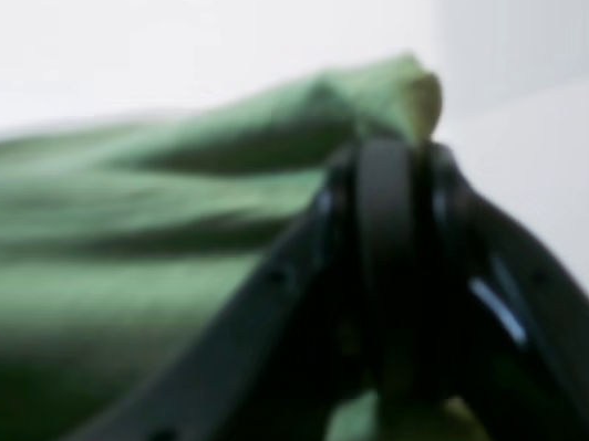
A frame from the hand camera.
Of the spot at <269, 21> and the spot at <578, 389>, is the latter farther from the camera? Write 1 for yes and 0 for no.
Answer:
0
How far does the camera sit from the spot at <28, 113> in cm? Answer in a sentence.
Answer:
It's about 31.2 cm away.
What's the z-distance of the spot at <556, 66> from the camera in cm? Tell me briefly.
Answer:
Maybe 27.6 cm.
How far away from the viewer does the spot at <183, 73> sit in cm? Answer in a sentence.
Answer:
Its depth is about 31.1 cm.
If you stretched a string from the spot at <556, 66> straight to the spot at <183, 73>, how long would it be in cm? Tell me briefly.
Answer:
18.1 cm
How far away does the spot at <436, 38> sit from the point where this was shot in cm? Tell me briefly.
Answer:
Somewhere near 29.7 cm.
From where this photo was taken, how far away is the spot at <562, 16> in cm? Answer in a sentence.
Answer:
The camera is 29.2 cm from the spot at <562, 16>.
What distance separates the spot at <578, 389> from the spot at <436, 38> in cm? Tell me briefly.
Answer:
approx 26.6 cm
